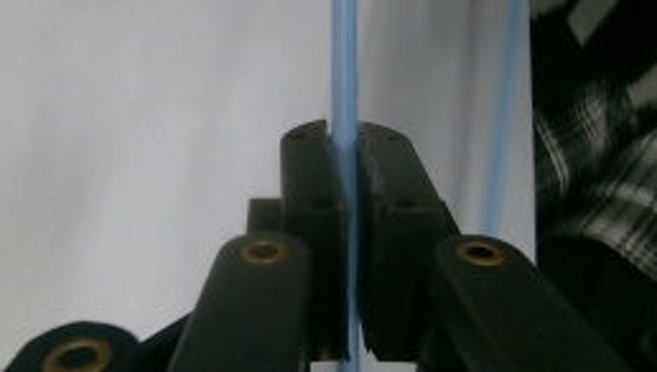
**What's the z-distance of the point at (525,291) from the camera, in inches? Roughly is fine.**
3 in

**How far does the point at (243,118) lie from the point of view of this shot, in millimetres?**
229 mm

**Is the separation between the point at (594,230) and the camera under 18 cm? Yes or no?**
no

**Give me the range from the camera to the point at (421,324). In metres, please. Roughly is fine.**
0.09 m

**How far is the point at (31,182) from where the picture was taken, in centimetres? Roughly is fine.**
20 cm

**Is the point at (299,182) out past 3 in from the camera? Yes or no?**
yes

